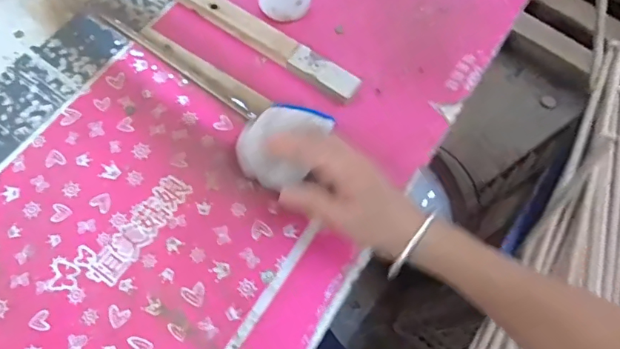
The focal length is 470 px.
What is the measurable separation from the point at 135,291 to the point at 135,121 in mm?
182

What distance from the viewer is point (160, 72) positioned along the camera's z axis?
1.694ft

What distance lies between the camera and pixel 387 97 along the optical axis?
0.561 meters

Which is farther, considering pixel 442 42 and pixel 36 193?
pixel 442 42

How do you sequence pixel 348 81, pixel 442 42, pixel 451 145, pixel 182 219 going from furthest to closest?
pixel 451 145 > pixel 442 42 > pixel 348 81 > pixel 182 219

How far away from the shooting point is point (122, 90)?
1.637 feet

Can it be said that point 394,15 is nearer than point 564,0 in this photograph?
Yes

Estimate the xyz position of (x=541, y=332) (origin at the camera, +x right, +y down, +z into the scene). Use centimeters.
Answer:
(16.5, 11.6, 38.9)

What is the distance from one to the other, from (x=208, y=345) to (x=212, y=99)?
0.256 metres

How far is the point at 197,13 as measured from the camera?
55.3 cm

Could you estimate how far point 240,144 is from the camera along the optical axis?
48.5 cm

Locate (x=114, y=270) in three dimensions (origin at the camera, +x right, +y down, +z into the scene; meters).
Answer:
(-0.185, 0.090, 0.423)

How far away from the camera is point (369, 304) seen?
1.097 meters

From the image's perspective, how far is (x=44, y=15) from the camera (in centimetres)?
52.0

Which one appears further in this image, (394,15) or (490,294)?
(394,15)

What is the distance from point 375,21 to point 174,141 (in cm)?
29.1

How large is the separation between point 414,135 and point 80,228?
0.371 metres

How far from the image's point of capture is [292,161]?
0.448 meters

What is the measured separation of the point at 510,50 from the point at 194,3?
119.9cm

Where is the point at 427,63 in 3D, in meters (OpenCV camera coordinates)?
(0.132, -0.132, 0.590)

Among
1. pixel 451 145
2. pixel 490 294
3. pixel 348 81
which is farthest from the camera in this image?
pixel 451 145

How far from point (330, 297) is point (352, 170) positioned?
0.123 meters

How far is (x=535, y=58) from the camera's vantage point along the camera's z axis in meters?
1.458
